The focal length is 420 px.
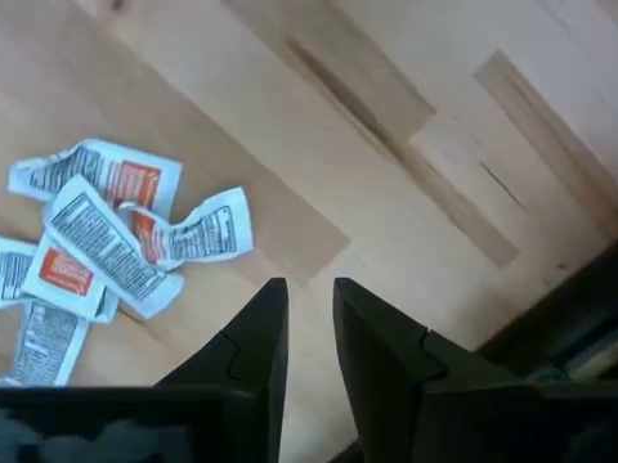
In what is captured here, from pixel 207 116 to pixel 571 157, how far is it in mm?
138

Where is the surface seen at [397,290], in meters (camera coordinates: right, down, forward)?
(0.038, 0.025, 0.184)

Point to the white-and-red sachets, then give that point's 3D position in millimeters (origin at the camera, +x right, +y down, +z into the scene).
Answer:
[102, 257], at (-87, 11, 170)

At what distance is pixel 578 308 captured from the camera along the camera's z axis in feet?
0.580

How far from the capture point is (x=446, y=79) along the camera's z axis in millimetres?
152

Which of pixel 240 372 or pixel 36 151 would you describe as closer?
pixel 240 372

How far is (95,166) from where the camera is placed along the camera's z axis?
158 millimetres

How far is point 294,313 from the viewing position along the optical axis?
18.7 centimetres

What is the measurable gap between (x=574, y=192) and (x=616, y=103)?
3.4cm

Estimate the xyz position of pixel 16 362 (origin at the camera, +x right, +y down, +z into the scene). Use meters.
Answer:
(-0.142, 0.063, 0.192)

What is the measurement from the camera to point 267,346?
0.069m

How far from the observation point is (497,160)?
164mm

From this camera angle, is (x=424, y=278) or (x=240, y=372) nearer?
(x=240, y=372)

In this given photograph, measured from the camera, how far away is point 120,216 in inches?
6.49

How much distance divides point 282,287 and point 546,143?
12.3 centimetres

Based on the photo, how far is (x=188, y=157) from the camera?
15.9cm

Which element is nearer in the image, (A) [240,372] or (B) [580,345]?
(A) [240,372]

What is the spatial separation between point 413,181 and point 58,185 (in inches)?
5.54
